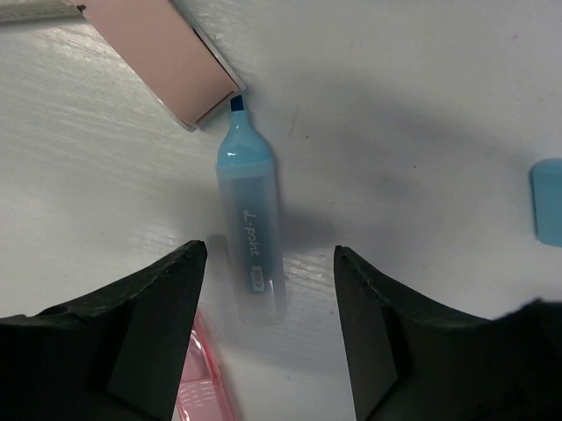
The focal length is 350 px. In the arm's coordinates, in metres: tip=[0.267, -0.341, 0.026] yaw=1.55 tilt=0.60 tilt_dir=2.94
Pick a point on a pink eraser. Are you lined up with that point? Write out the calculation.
Pink eraser: at (147, 31)
Where the gripper would land if lowered straight down: (266, 251)
Offset right in the picture ≈ -0.038 m
Offset up in the picture ≈ 0.082 m
Picture right, in the arm's axes = (cos(yaw), sin(yaw)) = (cos(1.55), sin(1.55)) = (0.021, 1.000)
Picture up, in the arm's axes = (-sin(yaw), cos(yaw)) = (-1.000, 0.021)
Move = offset right × picture right + offset up × picture up = -0.038 × (0.021, 1.000) + 0.082 × (-1.000, 0.021) = (-0.083, -0.036) m
Goal = tip + move = (0.267, -0.341) + (-0.083, -0.036) = (0.184, -0.377) m
Length of the move = √((-0.083)² + (-0.036)²) = 0.090 m
Lined up (within 0.02 m)? 0.090 ≥ 0.02, so no
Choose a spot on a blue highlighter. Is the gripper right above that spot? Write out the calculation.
Blue highlighter: at (244, 160)
Where the gripper would land if lowered straight down: (266, 251)
Offset right in the picture ≈ -0.009 m
Offset up in the picture ≈ 0.040 m
Picture right, in the arm's axes = (cos(yaw), sin(yaw)) = (cos(1.55), sin(1.55)) = (0.021, 1.000)
Picture up, in the arm's axes = (-sin(yaw), cos(yaw)) = (-1.000, 0.021)
Move = offset right × picture right + offset up × picture up = -0.009 × (0.021, 1.000) + 0.040 × (-1.000, 0.021) = (-0.040, -0.008) m
Goal = tip + move = (0.267, -0.341) + (-0.040, -0.008) = (0.227, -0.349) m
Length of the move = √((-0.040)² + (-0.008)²) = 0.041 m
Lined up (within 0.02 m)? 0.041 ≥ 0.02, so no
